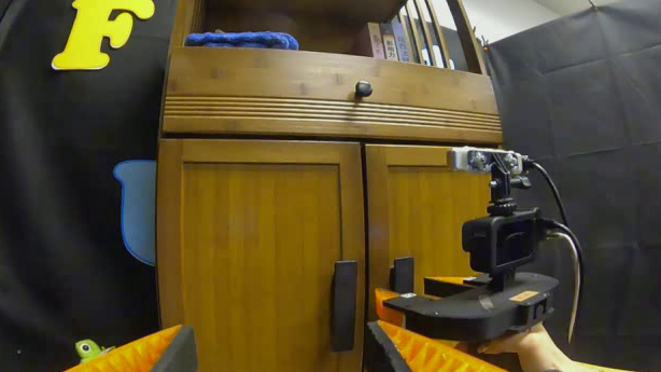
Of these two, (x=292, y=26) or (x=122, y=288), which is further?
(x=292, y=26)

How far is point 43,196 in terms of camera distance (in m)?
0.65

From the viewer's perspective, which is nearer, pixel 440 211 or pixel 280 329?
pixel 280 329

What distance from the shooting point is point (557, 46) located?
1.14m

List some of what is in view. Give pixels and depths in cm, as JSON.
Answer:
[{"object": "shoe cabinet", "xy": [279, 249], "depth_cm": 44.6}]

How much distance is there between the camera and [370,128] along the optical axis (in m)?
0.50

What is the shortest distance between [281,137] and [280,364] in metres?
0.37

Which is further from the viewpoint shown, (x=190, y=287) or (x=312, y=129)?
(x=312, y=129)

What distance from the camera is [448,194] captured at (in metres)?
0.53

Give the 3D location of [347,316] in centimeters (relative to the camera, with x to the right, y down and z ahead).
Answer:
(2.8, 19.9, 43.7)

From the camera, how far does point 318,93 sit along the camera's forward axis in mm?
487

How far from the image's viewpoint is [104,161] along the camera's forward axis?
73.9cm

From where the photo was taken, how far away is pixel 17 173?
610mm

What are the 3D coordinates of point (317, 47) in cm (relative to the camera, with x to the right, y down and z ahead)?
(-2.8, -44.2, 90.8)

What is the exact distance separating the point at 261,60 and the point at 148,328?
2.585 feet

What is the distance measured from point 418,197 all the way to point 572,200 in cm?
99.0

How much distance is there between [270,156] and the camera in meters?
0.45

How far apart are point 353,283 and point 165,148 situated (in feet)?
1.04
